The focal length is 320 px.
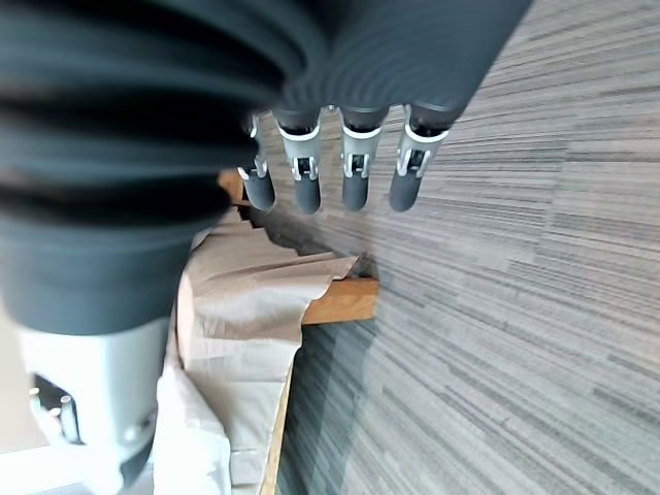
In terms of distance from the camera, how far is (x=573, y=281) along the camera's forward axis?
0.523 meters

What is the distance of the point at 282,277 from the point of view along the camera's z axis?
2.533 ft

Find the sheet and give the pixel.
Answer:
(262, 283)

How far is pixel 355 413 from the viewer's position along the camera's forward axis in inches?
37.47

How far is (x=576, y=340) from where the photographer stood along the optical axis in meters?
0.518

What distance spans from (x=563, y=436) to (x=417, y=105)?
2.185 feet

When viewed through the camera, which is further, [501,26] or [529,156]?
[529,156]

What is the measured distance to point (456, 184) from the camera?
703 mm

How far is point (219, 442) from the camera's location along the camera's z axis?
2.364 ft

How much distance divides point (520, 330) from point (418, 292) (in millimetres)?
232

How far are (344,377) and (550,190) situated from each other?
0.715 meters

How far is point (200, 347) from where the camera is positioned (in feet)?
2.371

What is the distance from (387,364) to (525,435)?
0.334m

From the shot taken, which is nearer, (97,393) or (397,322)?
(97,393)

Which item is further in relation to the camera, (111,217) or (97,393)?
(97,393)

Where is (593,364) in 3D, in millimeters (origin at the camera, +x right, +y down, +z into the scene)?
(429, 156, 500)

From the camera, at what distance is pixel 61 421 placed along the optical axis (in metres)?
0.109

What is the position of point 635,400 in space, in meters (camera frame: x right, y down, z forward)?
(0.454, 0.194, 0.454)
